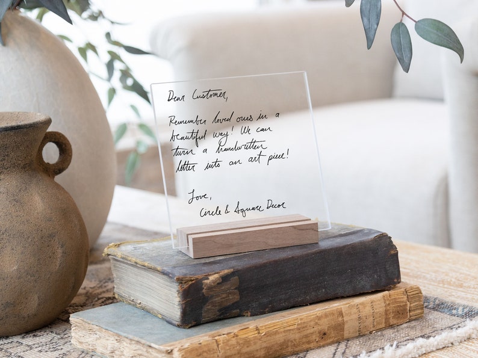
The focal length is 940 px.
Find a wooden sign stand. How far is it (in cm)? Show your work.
Pixel: (247, 236)
Endpoints: (179, 243), (318, 228)
Apparent size = sqrt((318 - 179)^2 + (243 - 228)^2) = 140 px
Actual size: about 12.7 cm
Distance = focal length * actual size / apparent size = 940 * 12.7 / 140 = 85.3 cm
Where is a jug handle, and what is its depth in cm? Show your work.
Pixel: (62, 153)
Endpoints: (53, 177), (58, 132)
Apparent size = sqrt((58 - 53)^2 + (177 - 132)^2) = 45 px
Actual size: about 4.5 cm
Distance = focal length * actual size / apparent size = 940 * 4.5 / 45 = 94.0 cm
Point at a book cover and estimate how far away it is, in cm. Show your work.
Pixel: (251, 275)
Endpoints: (114, 289), (398, 265)
Apparent size = sqrt((398 - 114)^2 + (289 - 265)^2) = 285 px
Actual size: about 25.5 cm
Distance = focal length * actual size / apparent size = 940 * 25.5 / 285 = 84.1 cm
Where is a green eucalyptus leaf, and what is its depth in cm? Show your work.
Pixel: (402, 45)
Endpoints: (398, 22), (406, 71)
Apparent size = sqrt((406 - 398)^2 + (71 - 22)^2) = 50 px
Actual size: about 4.4 cm
Distance = focal length * actual size / apparent size = 940 * 4.4 / 50 = 82.7 cm
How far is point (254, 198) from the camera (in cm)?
90.2
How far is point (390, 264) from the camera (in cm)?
88.1
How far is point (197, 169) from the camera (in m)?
0.880
